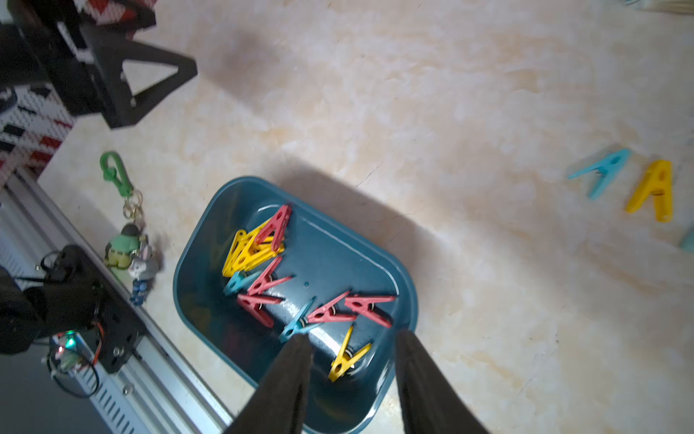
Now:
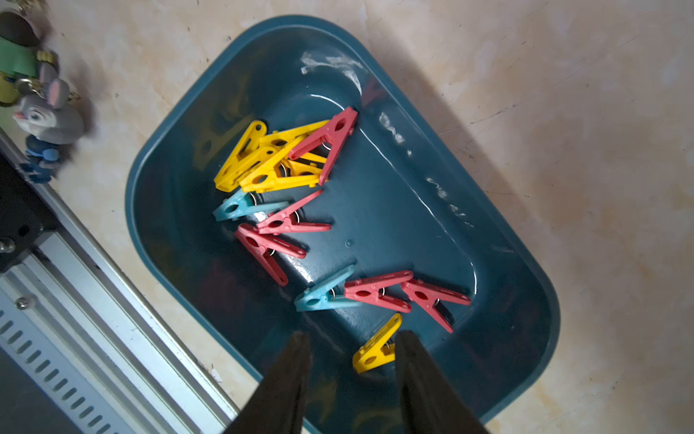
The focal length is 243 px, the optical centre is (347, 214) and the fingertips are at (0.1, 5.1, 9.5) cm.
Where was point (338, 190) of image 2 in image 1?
[292, 253]
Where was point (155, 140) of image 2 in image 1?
[184, 255]
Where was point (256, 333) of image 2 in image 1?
[258, 364]
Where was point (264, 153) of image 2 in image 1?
[242, 245]
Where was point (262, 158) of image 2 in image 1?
[242, 249]
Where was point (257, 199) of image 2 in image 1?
[246, 274]
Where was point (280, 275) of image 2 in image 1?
[268, 320]
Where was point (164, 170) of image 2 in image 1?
[191, 270]
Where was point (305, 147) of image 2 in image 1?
[263, 234]
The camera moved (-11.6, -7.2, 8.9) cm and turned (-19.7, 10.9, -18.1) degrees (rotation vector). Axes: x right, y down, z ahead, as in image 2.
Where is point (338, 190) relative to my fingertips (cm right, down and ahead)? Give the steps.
Same point in image 1: (292, 253)
Lens distortion: small
With the camera's turn undone = (292, 253) rotated by (19.7, -10.9, 18.1) degrees = (243, 141)
Parallax in x = 243 - 338 = -95 px
Pixels from centre = 243 - 347 = -104 px
Depth = (focal length · move right - pixels from centre · move ahead) / parallax = (243 · (-11.6) - (-104) · 8.9) / (-95) = (-2818.8 - (-925.6)) / (-95) = -1893.2 / (-95) = 19.9 cm
Right of the camera = (x - centre x) · depth / focal length = (338 - 347) · 19.9 / 243 = -0.7 cm
Down from the camera = (y - centre y) · depth / focal length = (190 - 214) · 19.9 / 243 = -2.0 cm
From the fingertips = (right, down, depth) - fingertips = (-0.7, -2.0, 19.9) - (0.1, 5.1, 9.5) = (-0.8, -7.1, 10.4) cm
Between the fingers? no
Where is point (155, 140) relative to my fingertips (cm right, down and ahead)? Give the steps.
Same point in image 1: (184, 255)
Lens distortion: small
With the camera's turn undone = (184, 255) rotated by (19.7, -10.9, 18.1) degrees = (106, 98)
Parallax in x = 106 - 155 = -49 px
Pixels from centre = 106 - 347 = -241 px
Depth = (focal length · move right - pixels from centre · move ahead) / parallax = (243 · (-11.6) - (-241) · 8.9) / (-49) = (-2818.8 - (-2144.9)) / (-49) = -673.9 / (-49) = 13.8 cm
Right of the camera ≈ -11.0 cm
Down from the camera ≈ -4.0 cm
From the fingertips = (right, down, depth) - fingertips = (-11.0, -4.0, 13.8) - (0.1, 5.1, 9.5) = (-11.1, -9.1, 4.3) cm
Between the fingers? no
